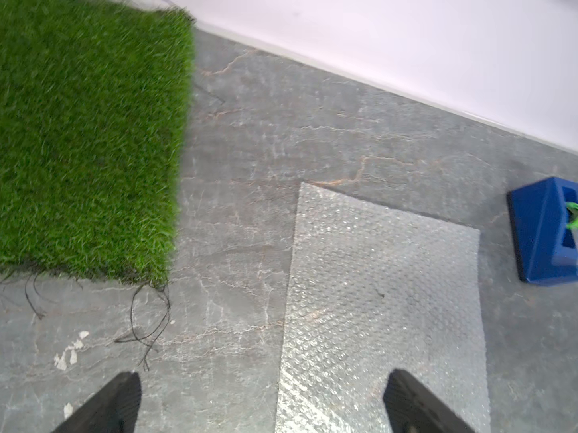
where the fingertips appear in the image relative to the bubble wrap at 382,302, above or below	below
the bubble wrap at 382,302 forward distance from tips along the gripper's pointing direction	0.22 m
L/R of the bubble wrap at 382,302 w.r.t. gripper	right
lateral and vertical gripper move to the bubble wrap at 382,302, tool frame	right: 0.17 m, down: 0.15 m
